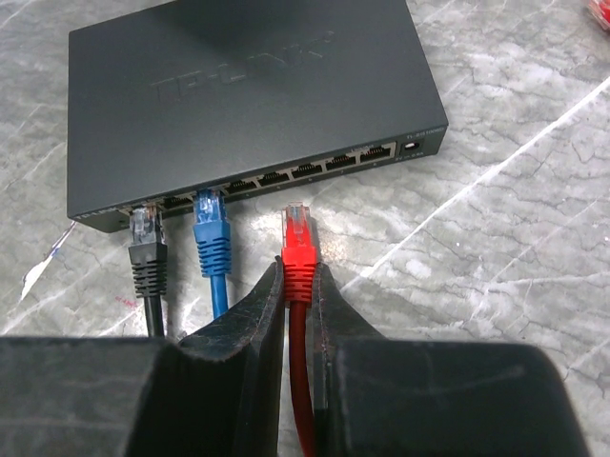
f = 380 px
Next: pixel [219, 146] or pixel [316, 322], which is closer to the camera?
pixel [316, 322]
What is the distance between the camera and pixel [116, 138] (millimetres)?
162
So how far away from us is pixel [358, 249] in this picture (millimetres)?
159
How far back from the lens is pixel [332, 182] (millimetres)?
169
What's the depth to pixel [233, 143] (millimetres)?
153
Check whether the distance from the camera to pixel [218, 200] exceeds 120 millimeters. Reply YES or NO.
YES
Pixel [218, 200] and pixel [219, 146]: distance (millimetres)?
22
